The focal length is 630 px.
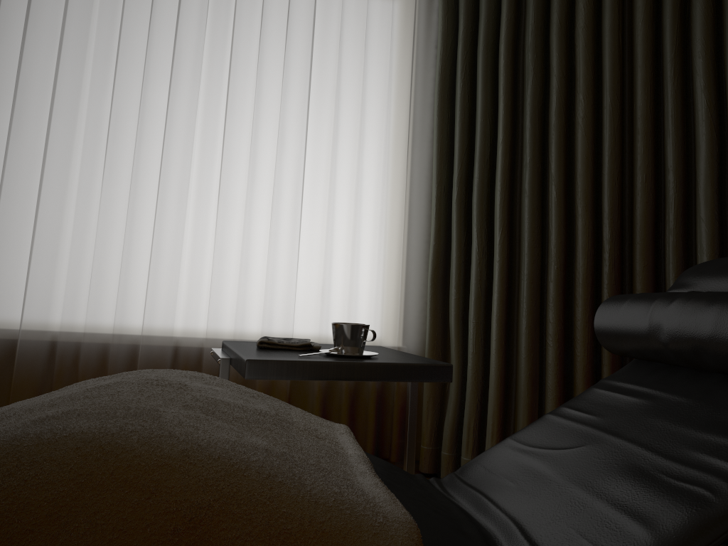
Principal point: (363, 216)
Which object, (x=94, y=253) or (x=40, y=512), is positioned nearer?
(x=40, y=512)

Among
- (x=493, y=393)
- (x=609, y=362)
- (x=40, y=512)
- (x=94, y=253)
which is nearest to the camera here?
(x=40, y=512)

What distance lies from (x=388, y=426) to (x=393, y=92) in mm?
1380

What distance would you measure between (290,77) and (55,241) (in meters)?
1.11

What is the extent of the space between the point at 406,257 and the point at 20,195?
1.50 meters

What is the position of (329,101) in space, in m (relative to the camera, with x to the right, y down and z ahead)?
(-0.14, -0.48, 2.63)

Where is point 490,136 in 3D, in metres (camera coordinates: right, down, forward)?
(0.49, -0.31, 2.43)

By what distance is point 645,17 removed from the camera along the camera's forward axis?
2.17 metres

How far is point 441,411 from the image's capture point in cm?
244

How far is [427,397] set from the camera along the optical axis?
244 cm

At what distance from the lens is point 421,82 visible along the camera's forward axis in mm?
2692

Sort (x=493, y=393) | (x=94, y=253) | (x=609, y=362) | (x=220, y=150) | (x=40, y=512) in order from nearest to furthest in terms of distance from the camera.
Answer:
(x=40, y=512) < (x=609, y=362) < (x=493, y=393) < (x=94, y=253) < (x=220, y=150)

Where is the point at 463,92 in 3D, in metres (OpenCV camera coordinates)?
(0.40, -0.49, 2.51)

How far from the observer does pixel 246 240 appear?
2.47 m

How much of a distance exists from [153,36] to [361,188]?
1033 mm

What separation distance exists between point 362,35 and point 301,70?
0.31 m

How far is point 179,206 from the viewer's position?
245 centimetres

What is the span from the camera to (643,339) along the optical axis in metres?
1.17

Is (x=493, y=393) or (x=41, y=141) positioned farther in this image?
(x=41, y=141)

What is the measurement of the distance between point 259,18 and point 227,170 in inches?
26.1

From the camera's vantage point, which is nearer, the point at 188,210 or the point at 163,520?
the point at 163,520

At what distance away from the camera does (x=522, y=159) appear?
7.85 ft

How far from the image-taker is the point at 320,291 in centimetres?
251
